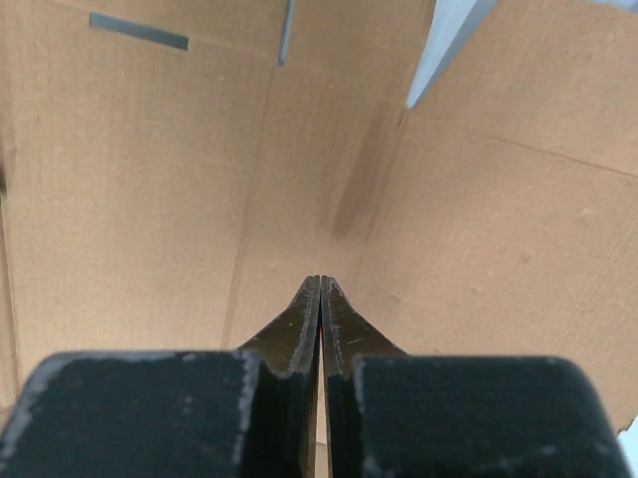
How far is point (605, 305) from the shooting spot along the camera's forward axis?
15.9cm

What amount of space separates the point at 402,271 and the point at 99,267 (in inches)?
5.51

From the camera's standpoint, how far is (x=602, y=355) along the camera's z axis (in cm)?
16.6

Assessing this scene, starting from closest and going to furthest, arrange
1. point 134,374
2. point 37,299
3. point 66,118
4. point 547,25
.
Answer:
point 134,374, point 547,25, point 66,118, point 37,299

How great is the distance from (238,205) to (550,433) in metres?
0.154

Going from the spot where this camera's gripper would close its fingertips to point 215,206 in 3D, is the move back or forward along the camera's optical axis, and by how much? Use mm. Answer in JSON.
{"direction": "forward", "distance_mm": 22}

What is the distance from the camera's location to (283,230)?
0.172 metres

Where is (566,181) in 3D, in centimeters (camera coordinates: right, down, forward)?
(9.6, -2.1, 14.9)

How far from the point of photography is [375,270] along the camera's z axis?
0.563 ft

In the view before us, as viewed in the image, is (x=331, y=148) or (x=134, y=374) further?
(x=331, y=148)

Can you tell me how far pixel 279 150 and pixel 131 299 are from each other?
0.342 feet

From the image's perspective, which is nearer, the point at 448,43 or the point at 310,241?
the point at 448,43

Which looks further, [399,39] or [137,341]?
[137,341]

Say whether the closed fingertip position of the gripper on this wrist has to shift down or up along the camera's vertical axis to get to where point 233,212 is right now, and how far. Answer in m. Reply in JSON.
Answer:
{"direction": "up", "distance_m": 0.028}

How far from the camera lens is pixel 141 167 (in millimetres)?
164

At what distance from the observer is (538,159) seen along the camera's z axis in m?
0.147

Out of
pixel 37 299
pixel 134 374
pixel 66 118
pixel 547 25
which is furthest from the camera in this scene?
pixel 37 299

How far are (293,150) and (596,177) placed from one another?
0.387 ft

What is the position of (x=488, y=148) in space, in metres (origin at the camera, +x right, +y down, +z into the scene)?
(0.064, -0.034, 0.146)

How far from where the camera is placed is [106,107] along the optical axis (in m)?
0.156

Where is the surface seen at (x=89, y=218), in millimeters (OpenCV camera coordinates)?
(-102, -8, 172)

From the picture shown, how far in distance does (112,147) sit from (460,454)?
0.173 meters

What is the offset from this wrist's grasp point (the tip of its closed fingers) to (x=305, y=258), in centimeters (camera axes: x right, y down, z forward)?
(-0.5, -0.7, 2.6)

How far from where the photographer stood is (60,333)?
0.650 feet

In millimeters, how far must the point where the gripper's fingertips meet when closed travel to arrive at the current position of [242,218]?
47

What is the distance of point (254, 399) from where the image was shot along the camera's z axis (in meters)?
0.033

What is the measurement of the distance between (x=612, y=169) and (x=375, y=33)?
4.05 inches
